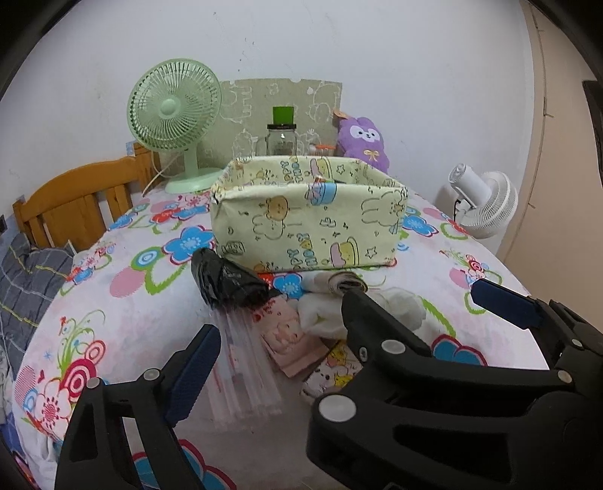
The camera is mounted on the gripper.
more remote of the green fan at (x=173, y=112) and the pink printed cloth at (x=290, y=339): the green fan
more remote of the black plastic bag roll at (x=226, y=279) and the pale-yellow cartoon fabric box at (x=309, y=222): the pale-yellow cartoon fabric box
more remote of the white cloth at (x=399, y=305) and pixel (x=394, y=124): pixel (x=394, y=124)
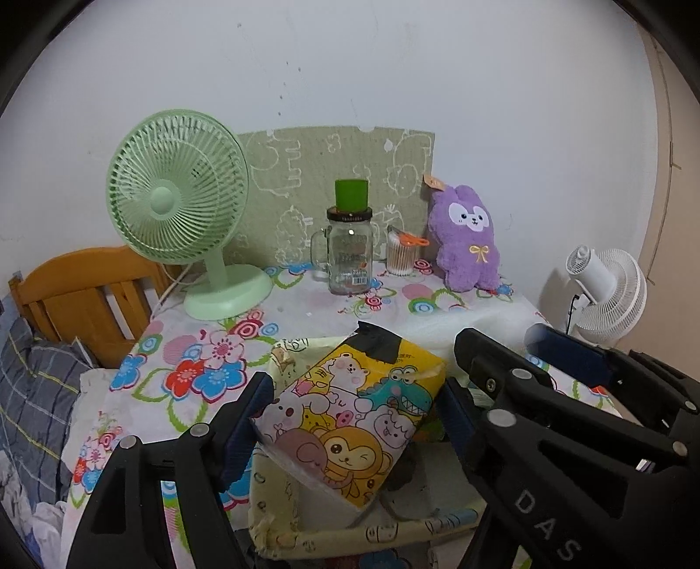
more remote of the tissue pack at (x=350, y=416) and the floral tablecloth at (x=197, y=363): the floral tablecloth
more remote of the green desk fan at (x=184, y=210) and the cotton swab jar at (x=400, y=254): the cotton swab jar
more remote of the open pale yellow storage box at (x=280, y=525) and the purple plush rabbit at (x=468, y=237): the purple plush rabbit
